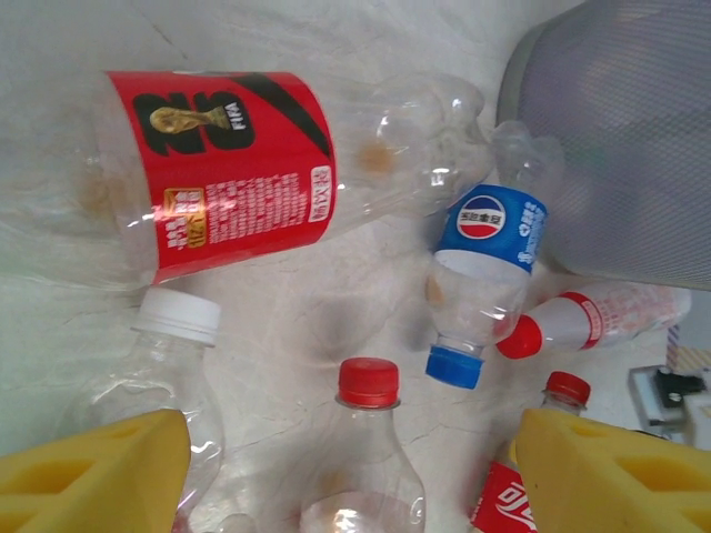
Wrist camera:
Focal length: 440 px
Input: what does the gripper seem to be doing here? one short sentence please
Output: it looks like it's picking up empty plastic bottles, maybe to clear them away.
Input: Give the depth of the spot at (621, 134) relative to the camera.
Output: About 24.7 cm
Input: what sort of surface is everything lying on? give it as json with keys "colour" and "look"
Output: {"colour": "pale grey-white", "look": "smooth with faint marble-like veins"}
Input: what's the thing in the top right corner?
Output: a grey mesh container
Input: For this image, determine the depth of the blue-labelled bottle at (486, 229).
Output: About 23.8 cm
